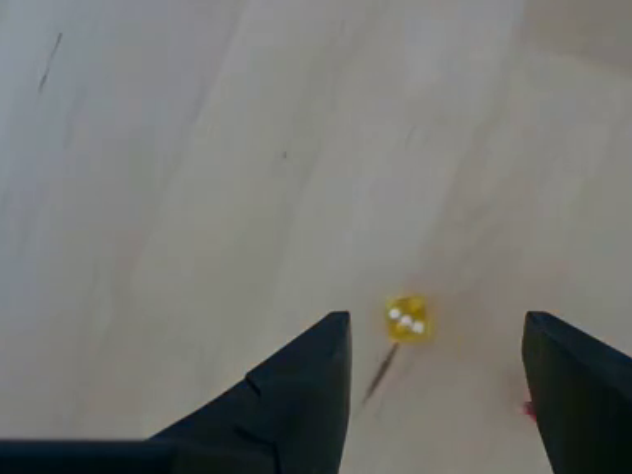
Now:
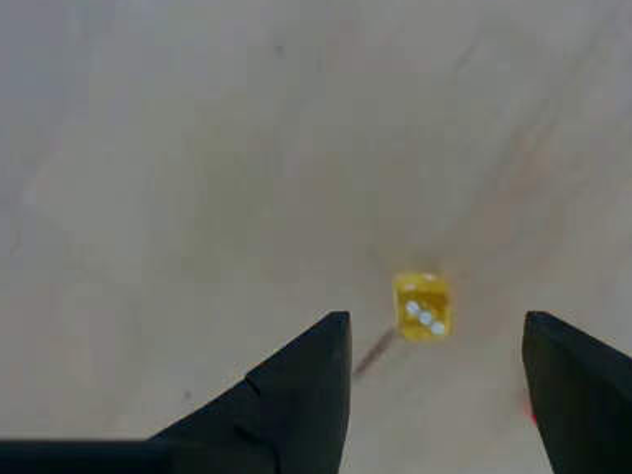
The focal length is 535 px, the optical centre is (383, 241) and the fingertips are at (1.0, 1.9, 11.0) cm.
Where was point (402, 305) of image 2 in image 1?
[388, 314]
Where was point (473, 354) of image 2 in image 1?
[461, 362]
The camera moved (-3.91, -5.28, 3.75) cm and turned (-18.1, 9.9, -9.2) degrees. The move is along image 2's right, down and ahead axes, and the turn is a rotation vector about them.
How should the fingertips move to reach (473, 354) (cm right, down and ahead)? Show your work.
Match in image 1: (461, 362)
Lens distortion: small
With the camera's turn undone = (461, 362) rotated by (18.1, -9.9, 9.2) degrees = (361, 194)
Disparity in y = 194 - 354 = -160 px
Pixels from centre = 194 - 241 = -47 px
Depth = (focal length × move down - pixels from centre × move ahead) / disparity = (535 × (-5.28) - (-47) × 3.75) / (-160) = (-2824.8 - (-176.25)) / (-160) = -2648.55 / (-160) = 16.6 cm
Right of the camera = (x - centre x) × depth / focal length = (473 - 383) × 16.6 / 535 = 2.8 cm
Down from the camera = (y - centre y) × depth / focal length = (354 - 241) × 16.6 / 535 = 3.5 cm
Offset = (right, down, depth) - fingertips = (2.8, 3.5, 16.6) - (1.0, 1.9, 11.0) = (1.8, 1.6, 5.6) cm
Would the fingertips close on that exact spot? no
